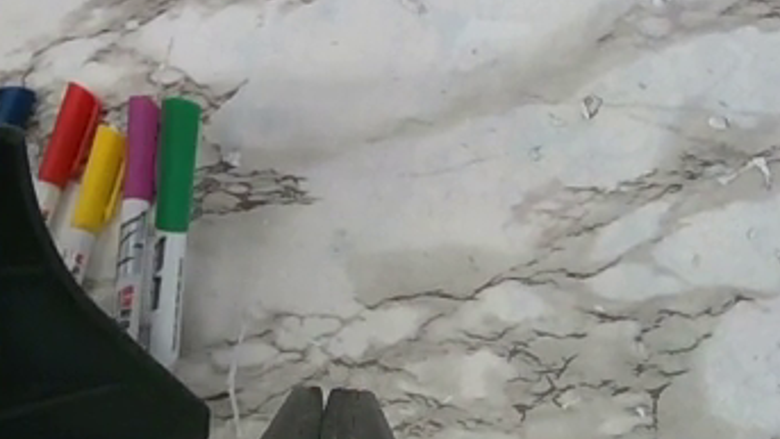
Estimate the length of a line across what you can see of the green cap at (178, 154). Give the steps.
Physical size ~ 4.8 cm
Edge pixels: (174, 231), (182, 99)
Apparent size = sqrt((182 - 174)**2 + (231 - 99)**2) = 132 px
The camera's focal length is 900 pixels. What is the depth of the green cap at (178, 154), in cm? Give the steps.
Depth = focal length * physical size / apparent size = 900 * 4.8 / 132 = 32.7 cm
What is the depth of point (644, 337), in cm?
28.3
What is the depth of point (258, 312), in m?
0.321
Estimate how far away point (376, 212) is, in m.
0.317
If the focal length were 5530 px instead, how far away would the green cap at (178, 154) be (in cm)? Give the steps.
Depth = focal length * physical size / apparent size = 5530 * 4.8 / 132 = 201.1 cm
